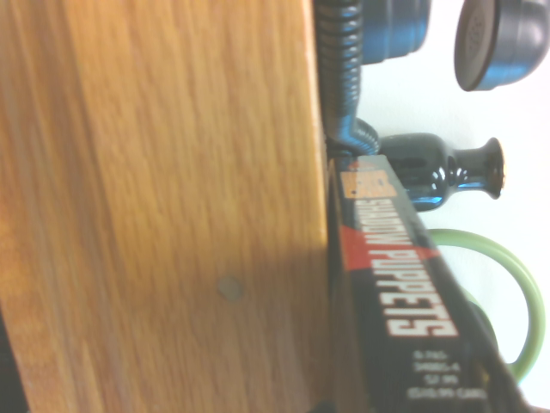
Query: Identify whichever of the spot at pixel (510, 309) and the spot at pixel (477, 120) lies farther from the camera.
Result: Between the spot at pixel (477, 120) and the spot at pixel (510, 309), the one that lies farther from the camera is the spot at pixel (510, 309).
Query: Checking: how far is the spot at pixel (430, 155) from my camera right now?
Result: The camera is separated from the spot at pixel (430, 155) by 420 mm.
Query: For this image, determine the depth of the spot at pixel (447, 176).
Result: In this image, the depth of the spot at pixel (447, 176) is roughly 420 mm.
